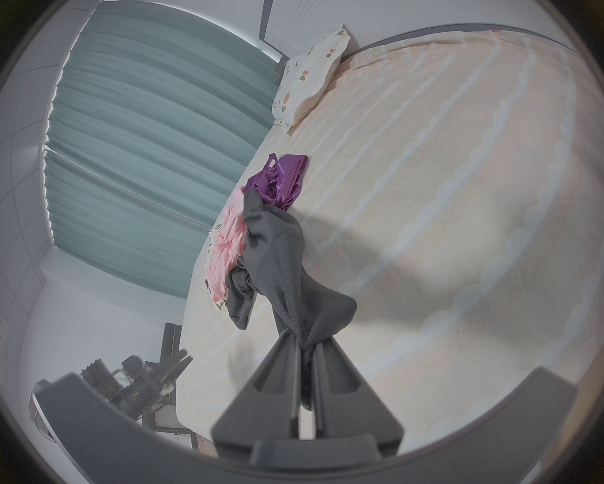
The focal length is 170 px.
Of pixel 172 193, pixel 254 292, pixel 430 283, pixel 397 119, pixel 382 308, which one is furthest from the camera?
pixel 172 193

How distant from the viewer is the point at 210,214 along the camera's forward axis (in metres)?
1.678

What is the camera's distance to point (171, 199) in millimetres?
1435

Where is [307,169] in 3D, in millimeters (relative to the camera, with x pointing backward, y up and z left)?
(-360, 162, -13)

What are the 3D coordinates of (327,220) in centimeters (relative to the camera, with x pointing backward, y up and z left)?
(-24.9, 3.1, -3.7)

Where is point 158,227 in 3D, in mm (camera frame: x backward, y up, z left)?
(-1578, 161, 1656)

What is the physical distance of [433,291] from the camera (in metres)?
0.113

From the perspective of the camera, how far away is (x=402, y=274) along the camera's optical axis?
140mm

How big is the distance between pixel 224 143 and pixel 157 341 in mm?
2770

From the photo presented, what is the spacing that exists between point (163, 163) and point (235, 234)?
1.555 m

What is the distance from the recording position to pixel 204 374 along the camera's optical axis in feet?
1.412

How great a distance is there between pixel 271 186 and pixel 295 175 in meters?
0.072

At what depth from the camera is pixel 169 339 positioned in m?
1.863

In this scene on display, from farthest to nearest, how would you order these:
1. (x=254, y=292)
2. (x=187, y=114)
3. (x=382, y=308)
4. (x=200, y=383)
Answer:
(x=187, y=114)
(x=200, y=383)
(x=254, y=292)
(x=382, y=308)

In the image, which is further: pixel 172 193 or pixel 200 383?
pixel 172 193

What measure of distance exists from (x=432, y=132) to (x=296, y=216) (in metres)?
0.256

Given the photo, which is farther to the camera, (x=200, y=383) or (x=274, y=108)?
(x=274, y=108)

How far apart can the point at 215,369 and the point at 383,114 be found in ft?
2.325

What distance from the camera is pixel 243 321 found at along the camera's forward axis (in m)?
0.322

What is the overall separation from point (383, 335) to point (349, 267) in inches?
3.23

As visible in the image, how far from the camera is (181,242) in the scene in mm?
1798

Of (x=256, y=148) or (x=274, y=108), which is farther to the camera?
(x=256, y=148)

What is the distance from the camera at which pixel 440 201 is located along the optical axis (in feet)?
0.426
